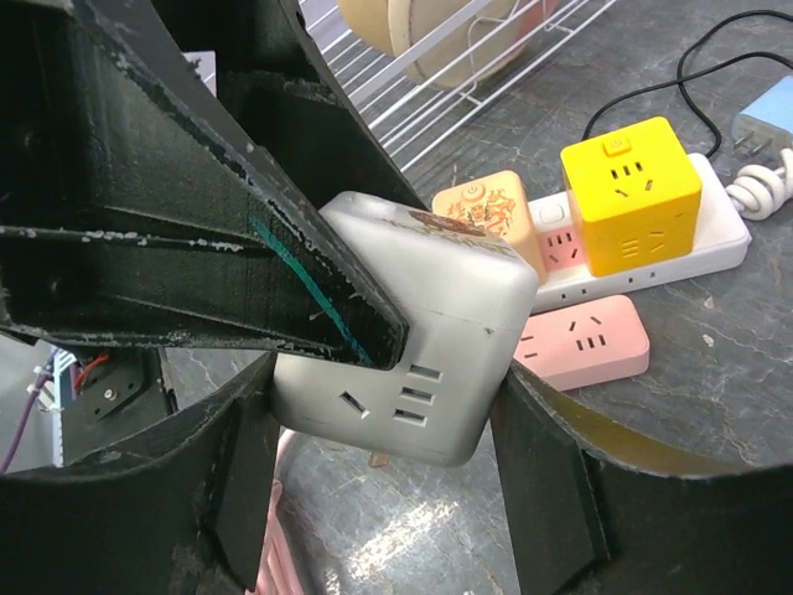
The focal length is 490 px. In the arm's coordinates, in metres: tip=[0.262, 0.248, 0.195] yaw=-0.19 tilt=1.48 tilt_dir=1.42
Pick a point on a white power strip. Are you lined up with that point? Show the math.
White power strip: at (722, 238)
Spot straight below the gripper: (388, 366)
Gap right in the image ~ 0.154 m
Gap up in the image ~ 0.120 m
Image right, in the arm's axes = (cos(yaw), sin(yaw)) = (cos(-0.19), sin(-0.19)) = (0.982, -0.189)
Image up, in the arm's axes = (-sin(yaw), cos(yaw)) = (0.189, 0.982)
Move = gap right * image right + gap up * image up = 0.154 * (0.982, -0.189) + 0.120 * (0.189, 0.982) = (0.174, 0.089) m
New position = tip + move = (0.262, 0.248) + (0.174, 0.089) = (0.436, 0.337) m
Distance to move = sqrt(0.174**2 + 0.089**2) = 0.195 m
Lined up (within 0.02 m)? 0.195 >= 0.02, so no
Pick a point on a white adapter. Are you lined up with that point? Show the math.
White adapter: at (464, 290)
Spot straight below the gripper: (388, 366)
Gap right in the image ~ 0.032 m
Gap up in the image ~ -0.004 m
Image right, in the arm's axes = (cos(yaw), sin(yaw)) = (cos(-0.19), sin(-0.19)) = (0.982, -0.189)
Image up, in the arm's axes = (-sin(yaw), cos(yaw)) = (0.189, 0.982)
Move = gap right * image right + gap up * image up = 0.032 * (0.982, -0.189) + (-0.004) * (0.189, 0.982) = (0.031, -0.010) m
New position = tip + move = (0.262, 0.248) + (0.031, -0.010) = (0.293, 0.238) m
Distance to move = sqrt(0.031**2 + (-0.010)**2) = 0.033 m
Lined up (within 0.02 m)? 0.033 >= 0.02, so no
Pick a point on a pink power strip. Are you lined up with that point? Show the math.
Pink power strip: at (587, 343)
Spot straight below the gripper: (388, 366)
Gap right in the image ~ 0.067 m
Gap up in the image ~ 0.071 m
Image right, in the arm's axes = (cos(yaw), sin(yaw)) = (cos(-0.19), sin(-0.19)) = (0.982, -0.189)
Image up, in the arm's axes = (-sin(yaw), cos(yaw)) = (0.189, 0.982)
Move = gap right * image right + gap up * image up = 0.067 * (0.982, -0.189) + 0.071 * (0.189, 0.982) = (0.079, 0.057) m
New position = tip + move = (0.262, 0.248) + (0.079, 0.057) = (0.341, 0.305) m
Distance to move = sqrt(0.079**2 + 0.057**2) = 0.097 m
Lined up (within 0.02 m)? 0.097 >= 0.02, so no
